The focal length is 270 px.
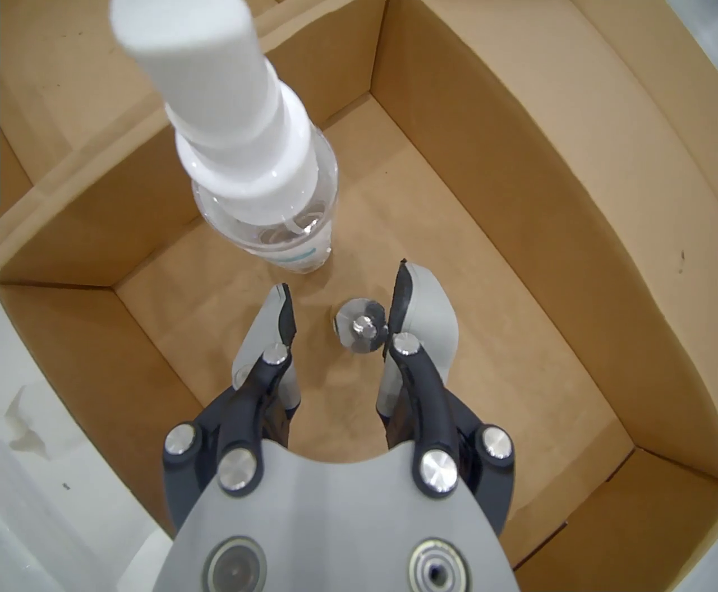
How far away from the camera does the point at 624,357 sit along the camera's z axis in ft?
0.458

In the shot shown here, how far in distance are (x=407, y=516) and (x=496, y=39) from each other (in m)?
0.180

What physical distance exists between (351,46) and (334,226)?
0.091m

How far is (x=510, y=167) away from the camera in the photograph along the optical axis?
127 millimetres

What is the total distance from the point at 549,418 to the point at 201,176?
227 millimetres

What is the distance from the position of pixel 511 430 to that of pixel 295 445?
138 millimetres

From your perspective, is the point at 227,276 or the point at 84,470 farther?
the point at 227,276

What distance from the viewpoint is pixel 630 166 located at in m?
0.126

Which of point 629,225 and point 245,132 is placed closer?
point 245,132

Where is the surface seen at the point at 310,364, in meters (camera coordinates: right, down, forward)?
(-0.025, 0.048, 0.160)

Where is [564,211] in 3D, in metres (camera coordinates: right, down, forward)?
(0.099, -0.034, 0.118)

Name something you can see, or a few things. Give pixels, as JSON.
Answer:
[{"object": "clear white-capped spray bottle", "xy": [265, 169]}]

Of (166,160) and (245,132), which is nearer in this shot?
(245,132)

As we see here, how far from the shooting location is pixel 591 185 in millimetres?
107

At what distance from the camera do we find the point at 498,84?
0.348 ft

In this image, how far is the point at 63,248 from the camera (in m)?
0.109

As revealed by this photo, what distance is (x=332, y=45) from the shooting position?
0.118 meters

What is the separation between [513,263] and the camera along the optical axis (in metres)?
0.166
